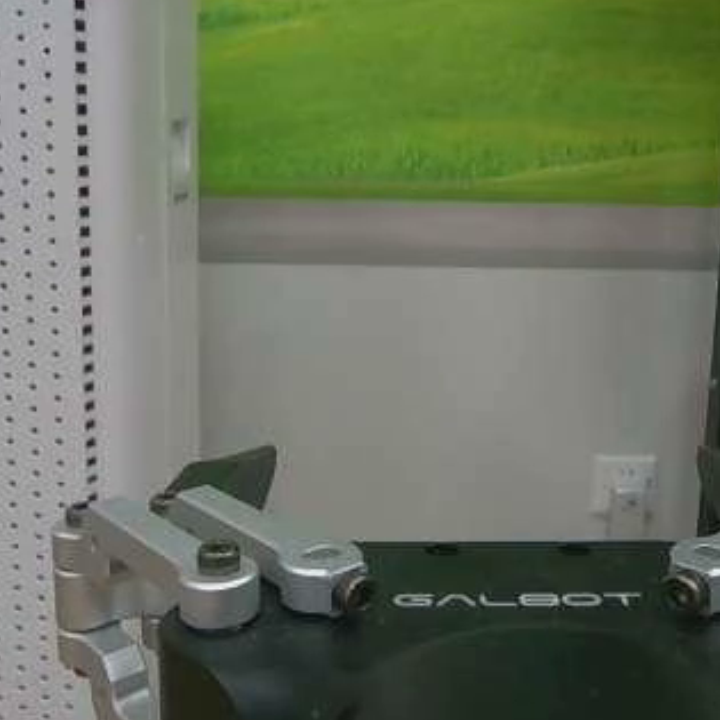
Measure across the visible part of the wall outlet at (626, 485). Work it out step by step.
Actual span ≈ 8.4 cm
Edge pixels: (593, 485), (654, 485)
Apparent span = 654 - 593 = 61 px
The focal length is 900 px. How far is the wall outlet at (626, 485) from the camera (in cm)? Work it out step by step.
Depth = focal length × actual span / apparent span = 900 × 8.4 / 61 = 123.9 cm
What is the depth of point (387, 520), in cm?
122.6
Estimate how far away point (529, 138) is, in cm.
115.6
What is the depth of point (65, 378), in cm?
63.6
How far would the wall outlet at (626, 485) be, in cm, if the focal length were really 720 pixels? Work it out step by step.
Depth = focal length × actual span / apparent span = 720 × 8.4 / 61 = 99.1 cm
